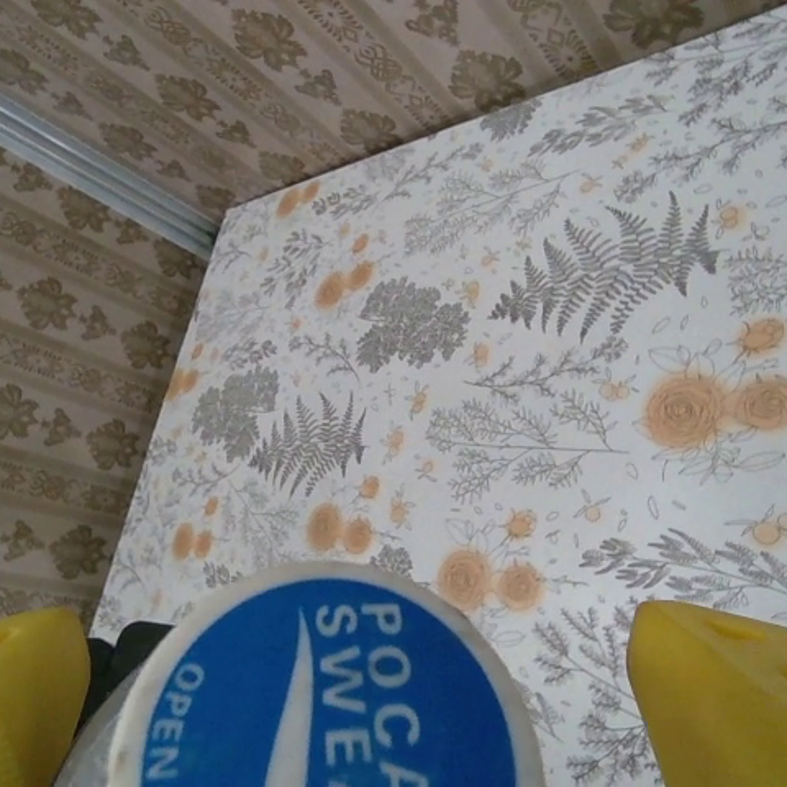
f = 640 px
Compute the lateral displacement of the blue cap at (x=332, y=697) from the center of the fingertips.
0.3 cm to the left
At what distance from the camera does the blue cap at (x=332, y=697) appear?
A: 4.5 cm
B: 7.0 cm
B
